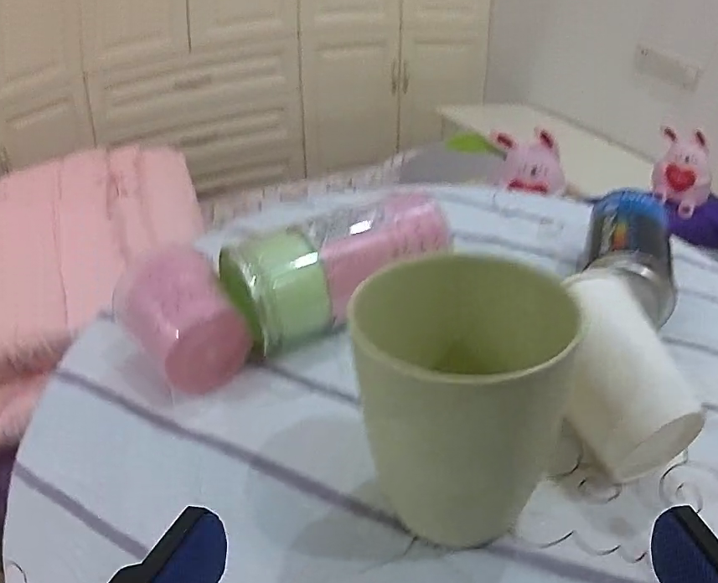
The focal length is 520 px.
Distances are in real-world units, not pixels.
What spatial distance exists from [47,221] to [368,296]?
1.017m

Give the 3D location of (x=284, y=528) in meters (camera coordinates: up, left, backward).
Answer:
(-0.101, 0.035, -0.206)

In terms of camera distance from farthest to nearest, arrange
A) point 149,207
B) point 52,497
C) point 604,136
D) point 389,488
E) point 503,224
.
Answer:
point 604,136 > point 149,207 > point 503,224 > point 52,497 > point 389,488

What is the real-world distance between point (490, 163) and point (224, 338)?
104.5 centimetres

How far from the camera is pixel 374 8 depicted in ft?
5.833

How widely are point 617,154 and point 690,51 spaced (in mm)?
412

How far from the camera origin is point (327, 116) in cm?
196.2

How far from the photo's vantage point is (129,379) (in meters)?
0.291

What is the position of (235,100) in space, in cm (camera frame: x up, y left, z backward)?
(71.7, 47.1, -180.4)

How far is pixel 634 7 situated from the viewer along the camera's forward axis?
120.4 centimetres

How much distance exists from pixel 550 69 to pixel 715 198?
1.041 m

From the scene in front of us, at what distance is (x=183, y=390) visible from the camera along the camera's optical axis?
0.268m

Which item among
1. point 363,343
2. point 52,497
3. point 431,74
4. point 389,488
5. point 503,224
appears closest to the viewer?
point 363,343

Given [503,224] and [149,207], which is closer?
[503,224]

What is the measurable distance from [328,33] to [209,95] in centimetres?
48.6

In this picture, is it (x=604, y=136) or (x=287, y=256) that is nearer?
(x=287, y=256)

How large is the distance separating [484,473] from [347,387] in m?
0.129

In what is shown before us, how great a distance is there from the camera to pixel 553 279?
0.177m

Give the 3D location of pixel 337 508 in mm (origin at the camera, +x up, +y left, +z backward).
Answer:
(-95, 11, -214)

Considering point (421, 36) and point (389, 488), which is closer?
point (389, 488)

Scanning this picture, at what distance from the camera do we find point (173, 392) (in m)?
0.281

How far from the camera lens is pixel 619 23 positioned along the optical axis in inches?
50.67

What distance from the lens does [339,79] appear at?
1901 millimetres
